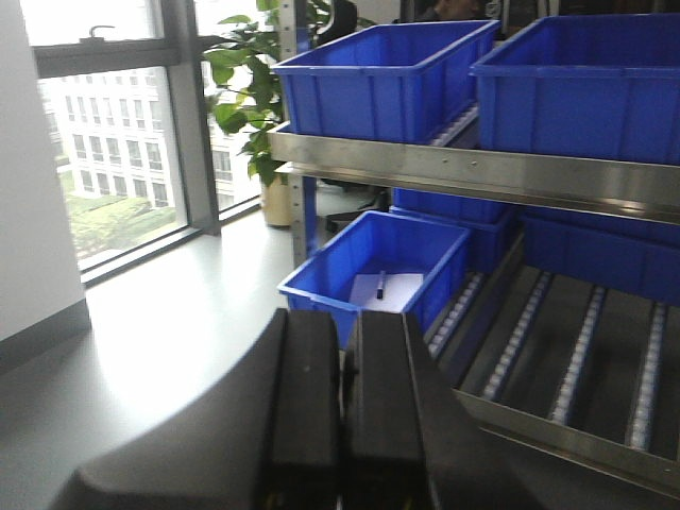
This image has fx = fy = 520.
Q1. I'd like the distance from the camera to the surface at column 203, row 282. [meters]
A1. Estimated at 2.319 meters.

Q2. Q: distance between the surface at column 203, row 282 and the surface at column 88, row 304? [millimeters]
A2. approx 460 millimeters

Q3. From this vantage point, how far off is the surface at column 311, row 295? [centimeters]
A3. Estimated at 139.3 centimeters.

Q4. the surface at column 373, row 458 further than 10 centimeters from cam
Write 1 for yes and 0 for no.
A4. 0

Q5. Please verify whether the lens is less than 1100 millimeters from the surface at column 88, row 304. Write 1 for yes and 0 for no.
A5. 0

